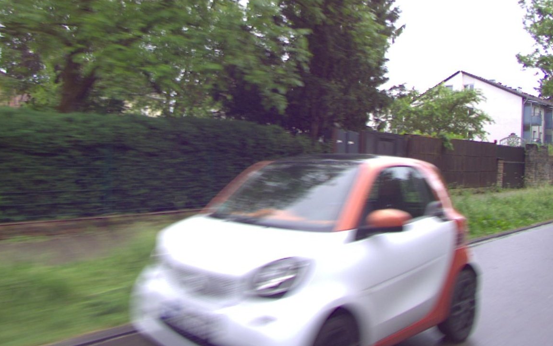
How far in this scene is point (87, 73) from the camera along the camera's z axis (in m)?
9.65

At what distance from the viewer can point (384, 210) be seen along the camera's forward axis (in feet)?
14.0

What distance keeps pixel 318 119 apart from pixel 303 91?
1.69 metres

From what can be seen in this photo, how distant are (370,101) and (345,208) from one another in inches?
453

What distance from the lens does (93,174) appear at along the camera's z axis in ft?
28.1

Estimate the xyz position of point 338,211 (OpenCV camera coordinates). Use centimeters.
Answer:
(57, 35, 458)

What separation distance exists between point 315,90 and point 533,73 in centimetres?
1122

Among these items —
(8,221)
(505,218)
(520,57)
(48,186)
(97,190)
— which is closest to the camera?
(8,221)

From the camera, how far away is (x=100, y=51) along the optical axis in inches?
356

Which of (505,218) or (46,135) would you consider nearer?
(46,135)

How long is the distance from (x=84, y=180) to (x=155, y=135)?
1.73m

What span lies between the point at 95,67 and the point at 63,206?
308 cm

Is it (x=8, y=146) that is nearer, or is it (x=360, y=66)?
(x=8, y=146)

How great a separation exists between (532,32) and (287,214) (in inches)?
757

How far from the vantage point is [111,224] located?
8611mm

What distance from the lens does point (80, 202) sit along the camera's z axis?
825 cm

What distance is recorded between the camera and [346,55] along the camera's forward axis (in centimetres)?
1390

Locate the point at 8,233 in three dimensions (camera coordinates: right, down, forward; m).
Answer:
(-4.35, 0.95, 7.23)

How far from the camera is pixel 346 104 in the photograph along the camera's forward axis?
1571 cm

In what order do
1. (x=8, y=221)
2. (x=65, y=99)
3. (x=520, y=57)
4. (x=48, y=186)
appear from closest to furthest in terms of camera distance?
(x=8, y=221) → (x=48, y=186) → (x=65, y=99) → (x=520, y=57)

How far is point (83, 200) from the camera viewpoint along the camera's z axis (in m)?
8.24

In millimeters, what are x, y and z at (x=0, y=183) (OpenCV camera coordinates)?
(-4485, 176, 7210)

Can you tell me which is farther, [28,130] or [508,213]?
[508,213]
